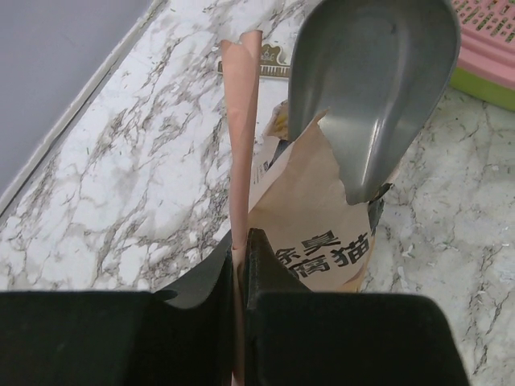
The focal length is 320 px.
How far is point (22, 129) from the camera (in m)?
0.509
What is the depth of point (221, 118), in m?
0.448
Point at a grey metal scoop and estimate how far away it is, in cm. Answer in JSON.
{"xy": [374, 60], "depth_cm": 17.9}
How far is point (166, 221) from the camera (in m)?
0.434
